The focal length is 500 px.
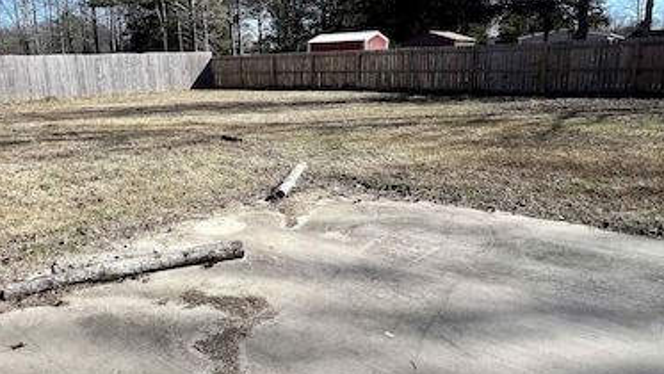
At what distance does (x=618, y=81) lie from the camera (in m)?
13.1

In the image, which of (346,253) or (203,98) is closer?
(346,253)

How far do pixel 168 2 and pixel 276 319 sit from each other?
79.0ft

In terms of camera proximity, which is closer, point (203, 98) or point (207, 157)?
point (207, 157)

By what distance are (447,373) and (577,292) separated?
1097mm

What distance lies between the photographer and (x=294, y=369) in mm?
2128

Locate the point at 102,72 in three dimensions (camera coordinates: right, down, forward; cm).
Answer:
(-825, -411, 1666)

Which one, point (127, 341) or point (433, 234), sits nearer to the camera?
point (127, 341)

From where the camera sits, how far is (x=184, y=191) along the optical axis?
464 cm

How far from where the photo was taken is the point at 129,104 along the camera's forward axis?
13.5 meters

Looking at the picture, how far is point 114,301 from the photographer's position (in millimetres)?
2628

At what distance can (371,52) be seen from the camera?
17.0 metres

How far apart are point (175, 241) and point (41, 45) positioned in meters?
32.4

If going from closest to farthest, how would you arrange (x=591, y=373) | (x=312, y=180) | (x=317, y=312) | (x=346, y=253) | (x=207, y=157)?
1. (x=591, y=373)
2. (x=317, y=312)
3. (x=346, y=253)
4. (x=312, y=180)
5. (x=207, y=157)

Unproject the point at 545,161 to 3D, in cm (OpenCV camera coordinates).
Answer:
(232, -31, 587)

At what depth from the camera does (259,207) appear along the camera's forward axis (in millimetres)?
4311

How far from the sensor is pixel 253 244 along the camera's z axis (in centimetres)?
346

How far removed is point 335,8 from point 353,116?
77.3 ft

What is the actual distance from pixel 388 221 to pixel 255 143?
3.67m

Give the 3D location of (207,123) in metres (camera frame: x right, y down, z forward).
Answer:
(-2.44, -1.23, 9.35)

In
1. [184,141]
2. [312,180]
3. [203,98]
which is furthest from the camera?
[203,98]

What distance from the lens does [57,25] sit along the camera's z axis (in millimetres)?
26929

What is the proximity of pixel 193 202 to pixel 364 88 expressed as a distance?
1362 centimetres
